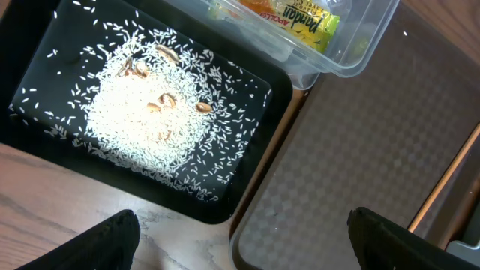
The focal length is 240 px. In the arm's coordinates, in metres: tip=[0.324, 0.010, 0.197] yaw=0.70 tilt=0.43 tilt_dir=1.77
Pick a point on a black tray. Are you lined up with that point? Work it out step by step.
Black tray: pixel (22, 32)
Going straight down, the gripper lands at: (203, 150)
Offset right in the picture ≈ -0.175 m
Offset up in the picture ≈ 0.120 m
Picture right, in the arm's axes = (cos(yaw), sin(yaw)) = (cos(0.70), sin(0.70)) = (0.765, 0.644)
Picture up, in the arm's axes = (-sin(yaw), cos(yaw)) = (-0.644, 0.765)
Move = offset right × picture right + offset up × picture up = -0.175 × (0.765, 0.644) + 0.120 × (-0.644, 0.765) = (-0.211, -0.021) m
Target = tip + move = (0.324, 0.010) + (-0.211, -0.021) = (0.113, -0.011) m
Distance to move = √((-0.211)² + (-0.021)²) = 0.212 m
Lined up (within 0.02 m)? 0.212 ≥ 0.02, so no
